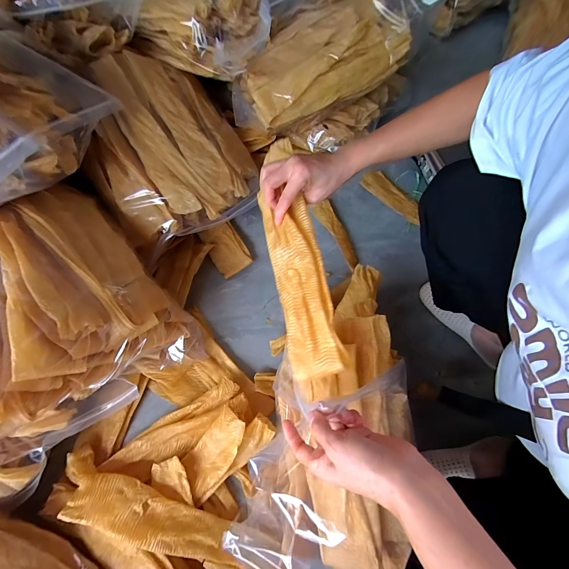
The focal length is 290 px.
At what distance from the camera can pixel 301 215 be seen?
41.7cm

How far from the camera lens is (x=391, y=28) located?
651mm

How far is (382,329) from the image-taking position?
0.421 meters

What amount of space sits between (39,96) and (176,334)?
440mm

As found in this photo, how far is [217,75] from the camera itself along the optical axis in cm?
66.8

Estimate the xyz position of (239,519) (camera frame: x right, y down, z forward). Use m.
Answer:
(-0.079, 0.411, 0.510)

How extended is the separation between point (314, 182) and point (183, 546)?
24.26 inches

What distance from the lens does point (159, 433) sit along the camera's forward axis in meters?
0.552

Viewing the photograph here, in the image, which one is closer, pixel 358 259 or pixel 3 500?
pixel 3 500

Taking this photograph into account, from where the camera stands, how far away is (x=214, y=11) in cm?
64.3

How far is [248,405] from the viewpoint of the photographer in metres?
0.564

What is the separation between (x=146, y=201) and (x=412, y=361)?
66.3 centimetres

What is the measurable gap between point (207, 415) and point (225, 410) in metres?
0.042

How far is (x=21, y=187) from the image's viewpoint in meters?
0.472

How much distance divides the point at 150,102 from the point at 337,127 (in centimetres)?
43.5

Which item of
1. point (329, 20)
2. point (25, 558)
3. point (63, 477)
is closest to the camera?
point (25, 558)

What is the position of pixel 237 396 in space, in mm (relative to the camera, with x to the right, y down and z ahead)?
(-91, 218, 567)

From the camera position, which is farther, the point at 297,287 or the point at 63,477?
the point at 63,477

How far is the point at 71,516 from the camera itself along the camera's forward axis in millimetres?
476

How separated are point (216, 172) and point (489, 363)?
2.357 ft

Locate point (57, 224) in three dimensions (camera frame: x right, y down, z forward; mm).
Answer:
(-384, -102, 494)

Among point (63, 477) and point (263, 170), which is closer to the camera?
point (263, 170)

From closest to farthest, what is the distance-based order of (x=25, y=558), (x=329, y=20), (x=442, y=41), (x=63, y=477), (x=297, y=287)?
(x=297, y=287) < (x=25, y=558) < (x=63, y=477) < (x=329, y=20) < (x=442, y=41)
